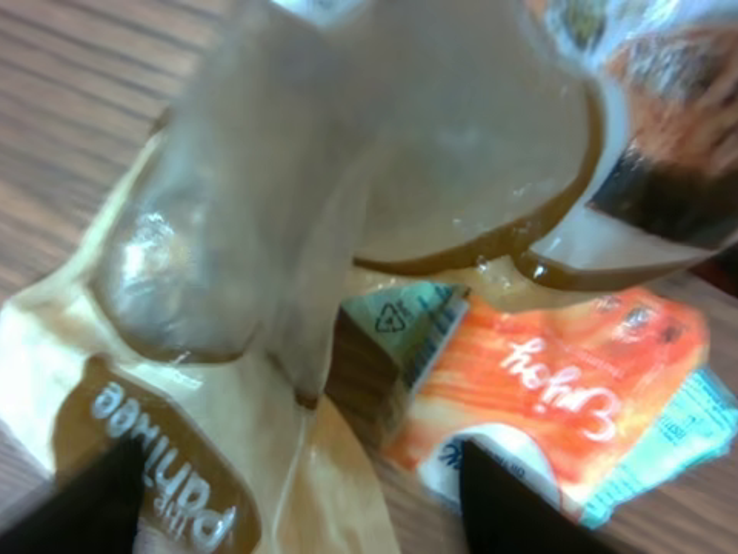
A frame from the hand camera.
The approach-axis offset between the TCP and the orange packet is 3 cm.
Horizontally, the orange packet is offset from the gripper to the right.
